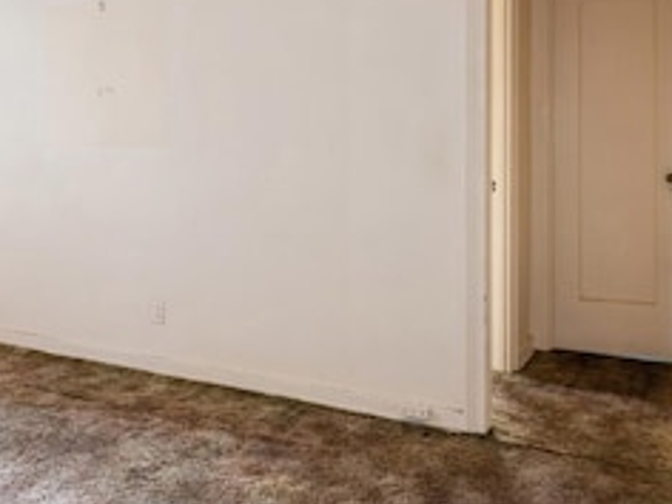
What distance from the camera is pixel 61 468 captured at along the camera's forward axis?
9.73 feet

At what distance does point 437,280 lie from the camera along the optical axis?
365 cm

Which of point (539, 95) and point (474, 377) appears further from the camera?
point (539, 95)

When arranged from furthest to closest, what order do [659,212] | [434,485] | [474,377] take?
[659,212], [474,377], [434,485]

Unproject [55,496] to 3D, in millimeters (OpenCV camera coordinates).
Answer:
(-945, 819, 2732)

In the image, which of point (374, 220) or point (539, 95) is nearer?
point (374, 220)

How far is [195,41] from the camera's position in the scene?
13.0 feet

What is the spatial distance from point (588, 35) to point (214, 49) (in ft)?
7.30

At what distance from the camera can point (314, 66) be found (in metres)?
3.74

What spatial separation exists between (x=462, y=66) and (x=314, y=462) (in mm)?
1652

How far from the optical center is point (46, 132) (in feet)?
14.4

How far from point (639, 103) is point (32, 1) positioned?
3.38m

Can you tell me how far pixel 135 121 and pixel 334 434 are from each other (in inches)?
71.6

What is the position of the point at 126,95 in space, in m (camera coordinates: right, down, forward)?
(-1.09, -0.82, 4.14)

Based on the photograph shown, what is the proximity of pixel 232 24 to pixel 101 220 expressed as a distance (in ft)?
4.21

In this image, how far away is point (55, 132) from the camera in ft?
14.3

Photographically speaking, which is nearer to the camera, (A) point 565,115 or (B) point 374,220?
(B) point 374,220

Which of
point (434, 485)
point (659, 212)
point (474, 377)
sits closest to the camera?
point (434, 485)

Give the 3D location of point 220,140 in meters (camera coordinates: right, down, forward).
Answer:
(-0.57, -0.54, 3.96)

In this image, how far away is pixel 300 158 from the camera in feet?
12.5

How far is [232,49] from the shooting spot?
3.88 m

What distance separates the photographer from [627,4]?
4.90 m

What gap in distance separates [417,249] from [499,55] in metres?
1.39
